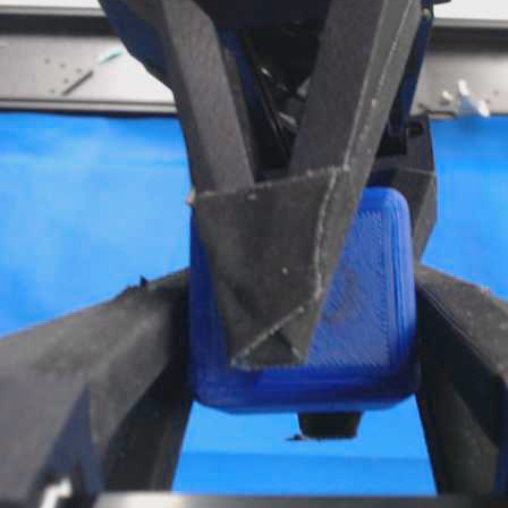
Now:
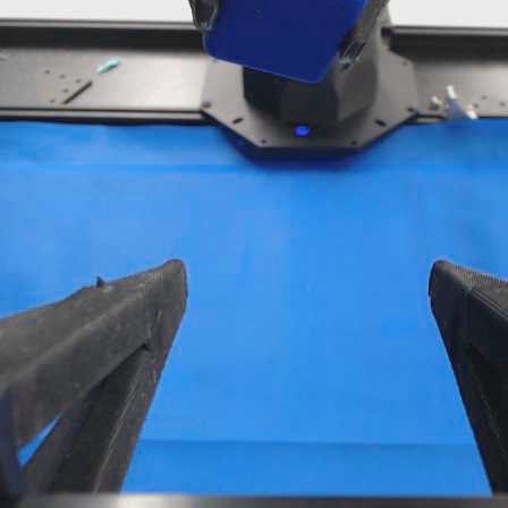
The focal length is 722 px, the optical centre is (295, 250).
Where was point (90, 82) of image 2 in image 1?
[90, 72]
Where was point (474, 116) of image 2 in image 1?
[485, 112]
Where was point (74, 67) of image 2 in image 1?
[74, 56]
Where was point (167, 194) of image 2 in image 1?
[168, 191]
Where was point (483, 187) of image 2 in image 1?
[494, 188]
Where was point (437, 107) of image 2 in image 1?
[447, 102]
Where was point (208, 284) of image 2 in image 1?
hidden
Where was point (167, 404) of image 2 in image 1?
hidden
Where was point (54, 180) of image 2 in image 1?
[53, 175]
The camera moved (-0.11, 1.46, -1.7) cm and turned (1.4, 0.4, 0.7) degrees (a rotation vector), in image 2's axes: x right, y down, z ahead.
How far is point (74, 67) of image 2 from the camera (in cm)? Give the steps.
Same point in image 1: (74, 56)
Lens distortion: small
Without the rotation = (74, 56) rotated by (-1.4, -0.4, -0.7) degrees = (68, 77)
Shift in y = 77 - 67 = 10 px
Pixels from centre = 77 - 250 = -173 px
Depth = (focal length × move down - pixels from centre × move ahead) / shift = (722 × 1.46 - (-173) × (-1.7)) / 10 = (1054.12 - 294.1) / 10 = 760.02 / 10 = 76.0 cm
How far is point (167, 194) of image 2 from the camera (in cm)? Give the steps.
Same point in image 1: (168, 191)
Lens distortion: small
Without the rotation = (168, 191) rotated by (-1.4, -0.4, -0.7) degrees = (162, 210)
Shift in y = 210 - 194 = 16 px
Pixels from centre = 210 - 250 = -40 px
Depth = (focal length × move down - pixels from centre × move ahead) / shift = (722 × 1.46 - (-40) × (-1.7)) / 16 = (1054.12 - 68) / 16 = 986.12 / 16 = 61.6 cm
